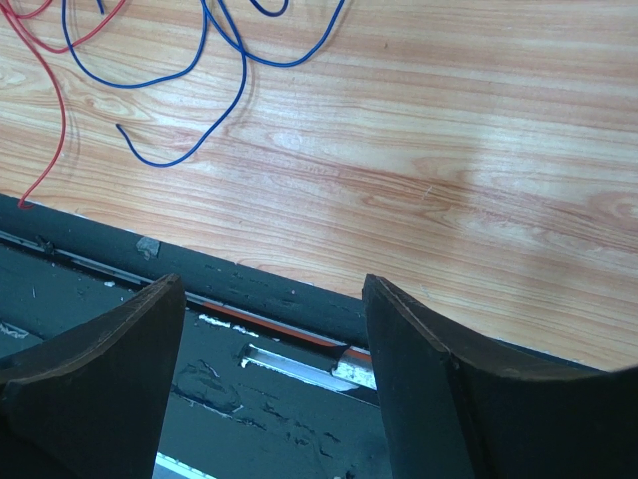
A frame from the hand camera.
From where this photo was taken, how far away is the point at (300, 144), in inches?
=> 8.7in
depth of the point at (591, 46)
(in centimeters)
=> 18.3cm
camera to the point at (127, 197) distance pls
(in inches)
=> 10.0in
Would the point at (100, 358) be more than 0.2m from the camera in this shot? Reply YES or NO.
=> NO
